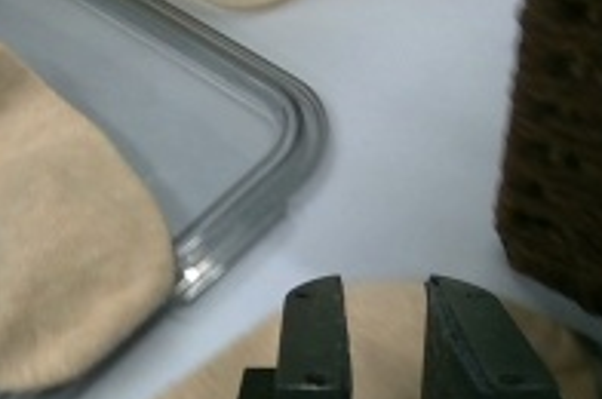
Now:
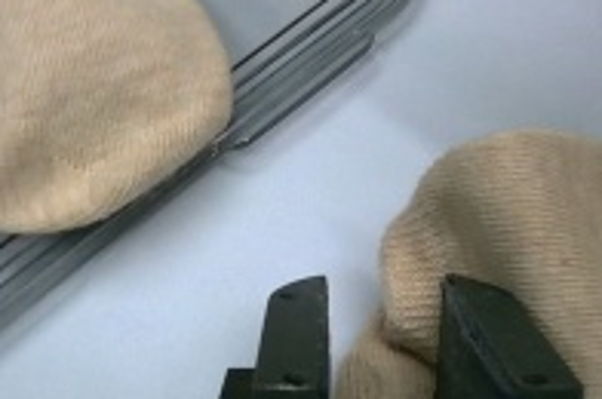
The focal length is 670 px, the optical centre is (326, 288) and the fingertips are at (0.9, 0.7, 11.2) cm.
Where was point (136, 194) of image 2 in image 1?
[100, 357]
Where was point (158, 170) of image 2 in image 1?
[117, 336]
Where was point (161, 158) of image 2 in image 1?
[119, 326]
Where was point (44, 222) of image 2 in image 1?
[31, 383]
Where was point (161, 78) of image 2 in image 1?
[117, 260]
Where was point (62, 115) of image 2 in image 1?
[42, 297]
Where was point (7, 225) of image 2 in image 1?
[3, 387]
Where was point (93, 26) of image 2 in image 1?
[62, 226]
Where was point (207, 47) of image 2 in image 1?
[153, 229]
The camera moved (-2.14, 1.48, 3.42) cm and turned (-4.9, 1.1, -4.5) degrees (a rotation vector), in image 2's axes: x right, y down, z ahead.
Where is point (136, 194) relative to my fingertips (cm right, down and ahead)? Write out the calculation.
Match in image 1: (100, 357)
Lens distortion: small
Without the rotation = (100, 357) rotated by (4.9, -1.1, 4.5) degrees = (84, 281)
Parallax in y = 281 - 194 = 87 px
Pixels from centre = 281 - 288 = -7 px
Depth = (focal length * move down - pixels from centre * move ahead) / parallax = (670 * 1.48 - (-7) * 3.42) / 87 = (991.6 - (-23.94)) / 87 = 1015.54 / 87 = 11.7 cm
Right of the camera = (x - centre x) * depth / focal length = (136 - 326) * 11.7 / 670 = -3.3 cm
Down from the camera = (y - centre y) * depth / focal length = (194 - 288) * 11.7 / 670 = -1.6 cm
From the fingertips = (right, down, depth) - fingertips = (-3.3, -1.6, 11.7) - (0.9, 0.7, 11.2) = (-4.2, -2.3, 0.5) cm
Is that point where the fingertips would close? no
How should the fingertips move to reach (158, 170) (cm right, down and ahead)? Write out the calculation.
Match in image 1: (117, 336)
Lens distortion: small
Without the rotation = (117, 336) rotated by (4.9, -1.1, 4.5) degrees = (102, 262)
Parallax in y = 262 - 170 = 92 px
Pixels from centre = 262 - 288 = -26 px
Depth = (focal length * move down - pixels from centre * move ahead) / parallax = (670 * 1.48 - (-26) * 3.42) / 92 = (991.6 - (-88.92)) / 92 = 1080.52 / 92 = 11.7 cm
Right of the camera = (x - centre x) * depth / focal length = (158 - 326) * 11.7 / 670 = -2.9 cm
Down from the camera = (y - centre y) * depth / focal length = (170 - 288) * 11.7 / 670 = -2.1 cm
From the fingertips = (right, down, depth) - fingertips = (-2.9, -2.1, 11.7) - (0.9, 0.7, 11.2) = (-3.8, -2.8, 0.5) cm
Is that point where the fingertips would close? no
